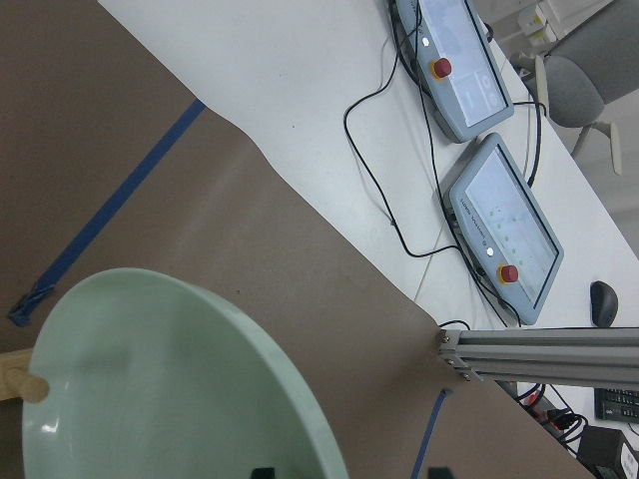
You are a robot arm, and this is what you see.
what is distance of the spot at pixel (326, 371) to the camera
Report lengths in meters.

0.439 meters

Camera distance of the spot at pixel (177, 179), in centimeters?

37.5 centimeters

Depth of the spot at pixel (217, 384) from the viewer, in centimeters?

20.2 centimeters

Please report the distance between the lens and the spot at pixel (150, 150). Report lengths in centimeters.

36.6 centimeters

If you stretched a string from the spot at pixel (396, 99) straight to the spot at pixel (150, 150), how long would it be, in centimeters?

46.9 centimeters

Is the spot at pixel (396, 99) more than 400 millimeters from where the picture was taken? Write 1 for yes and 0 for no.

1

